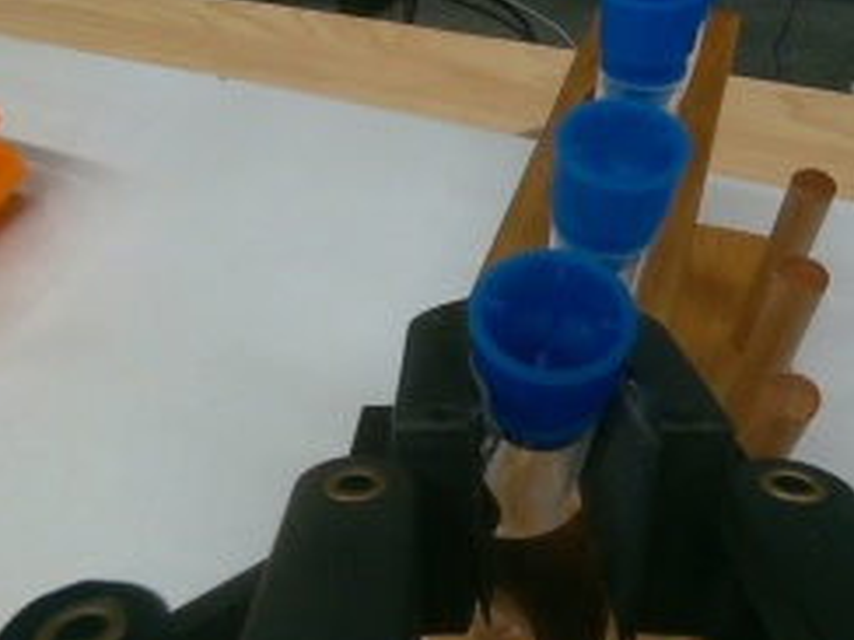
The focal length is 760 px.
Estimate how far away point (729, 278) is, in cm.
22.0
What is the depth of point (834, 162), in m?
0.30
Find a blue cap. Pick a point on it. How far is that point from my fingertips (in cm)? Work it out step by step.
Where the fingertips would meet: pixel (513, 372), depth ≈ 11.2 cm
Blue cap: pixel (561, 299), depth ≈ 8.6 cm
Ahead = object depth - fingertip depth = 8.6 - 11.2 = -2.6 cm
Right of the fingertips ≈ 0.3 cm
Down from the fingertips ≈ -1.0 cm
Total distance = sqrt(ahead^2 + right^2 + down^2) = sqrt((-2.6)^2 + 0.3^2 + (-1.0)^2) = 2.8 cm
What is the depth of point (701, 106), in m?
0.16
